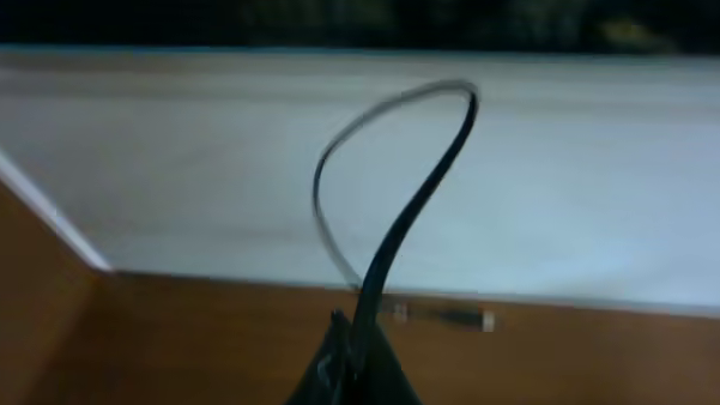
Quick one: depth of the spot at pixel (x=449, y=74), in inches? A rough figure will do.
Around 14 inches.
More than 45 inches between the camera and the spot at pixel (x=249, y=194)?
No.
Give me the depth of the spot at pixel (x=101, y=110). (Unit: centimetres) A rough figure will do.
Around 43 centimetres.
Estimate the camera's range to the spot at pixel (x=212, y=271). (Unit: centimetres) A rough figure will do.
Around 67 centimetres.
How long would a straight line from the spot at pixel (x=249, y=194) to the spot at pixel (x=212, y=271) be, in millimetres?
Around 230 millimetres.
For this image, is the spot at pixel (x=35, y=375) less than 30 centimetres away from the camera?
No.
